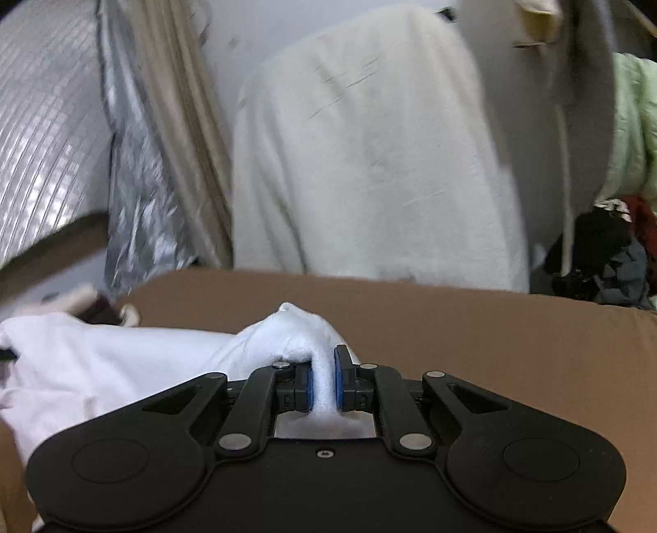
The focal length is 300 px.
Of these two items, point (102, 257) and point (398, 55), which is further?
point (102, 257)

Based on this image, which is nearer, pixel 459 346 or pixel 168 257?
pixel 459 346

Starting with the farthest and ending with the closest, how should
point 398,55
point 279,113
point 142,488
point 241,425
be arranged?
point 279,113, point 398,55, point 241,425, point 142,488

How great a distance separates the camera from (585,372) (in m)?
0.228

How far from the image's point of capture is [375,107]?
0.531 meters

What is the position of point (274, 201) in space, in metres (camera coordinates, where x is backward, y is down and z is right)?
(-0.761, -0.220, -0.125)

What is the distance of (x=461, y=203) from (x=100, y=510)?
1.960 feet

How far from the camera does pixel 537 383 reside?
24.6cm

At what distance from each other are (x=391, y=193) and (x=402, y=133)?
123 mm

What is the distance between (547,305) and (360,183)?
420 millimetres

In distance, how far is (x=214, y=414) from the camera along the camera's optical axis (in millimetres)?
76

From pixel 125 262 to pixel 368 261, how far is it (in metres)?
0.906

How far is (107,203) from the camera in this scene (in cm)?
90.6

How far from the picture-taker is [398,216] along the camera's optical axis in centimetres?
58.9

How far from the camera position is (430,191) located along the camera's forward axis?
541 millimetres

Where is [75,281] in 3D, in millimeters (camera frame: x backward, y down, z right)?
(-870, -27, -906)

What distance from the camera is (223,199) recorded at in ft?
3.573

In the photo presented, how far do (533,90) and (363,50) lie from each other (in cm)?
38.1

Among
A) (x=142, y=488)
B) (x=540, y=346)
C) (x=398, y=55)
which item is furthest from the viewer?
(x=398, y=55)

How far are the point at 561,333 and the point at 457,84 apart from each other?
17.77 inches

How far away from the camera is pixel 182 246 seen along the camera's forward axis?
108.5 cm

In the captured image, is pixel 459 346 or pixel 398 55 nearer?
pixel 459 346

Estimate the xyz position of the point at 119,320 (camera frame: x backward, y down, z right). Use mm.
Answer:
(-560, 67, -435)
